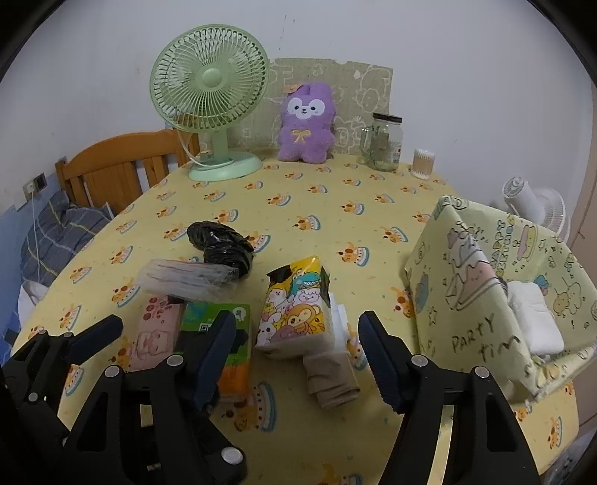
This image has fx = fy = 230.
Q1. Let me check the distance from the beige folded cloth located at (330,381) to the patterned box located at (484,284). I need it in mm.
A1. 107 mm.

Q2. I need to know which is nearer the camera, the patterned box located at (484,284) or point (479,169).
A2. The patterned box located at (484,284).

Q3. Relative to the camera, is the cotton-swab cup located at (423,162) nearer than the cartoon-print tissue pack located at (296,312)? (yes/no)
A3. No.

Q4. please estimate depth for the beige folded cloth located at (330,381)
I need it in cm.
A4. 12.9 cm.

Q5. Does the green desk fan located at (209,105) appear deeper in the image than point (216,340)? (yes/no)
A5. Yes.

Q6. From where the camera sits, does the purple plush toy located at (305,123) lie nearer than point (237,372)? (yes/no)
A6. No.

